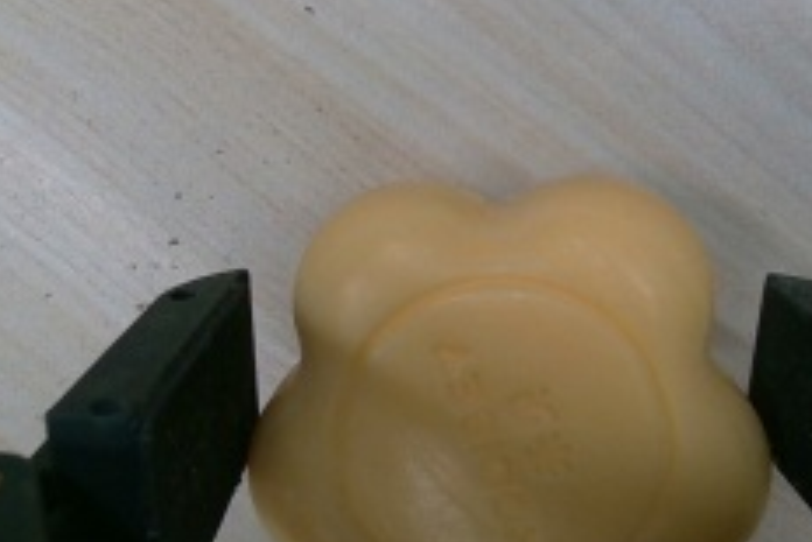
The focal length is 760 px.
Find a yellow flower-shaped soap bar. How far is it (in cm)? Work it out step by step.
Pixel: (512, 445)
Opposite edges: (258, 498), (705, 355)
Size in the image = √((705 - 258)² + (498 - 355)²) = 469 px
True size ≈ 4.8 cm
Distance from the camera = focal length · true size / size in the image = 760 · 4.8 / 469 = 7.8 cm
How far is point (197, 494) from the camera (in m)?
0.073
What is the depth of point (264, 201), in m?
0.121
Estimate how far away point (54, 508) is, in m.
0.064
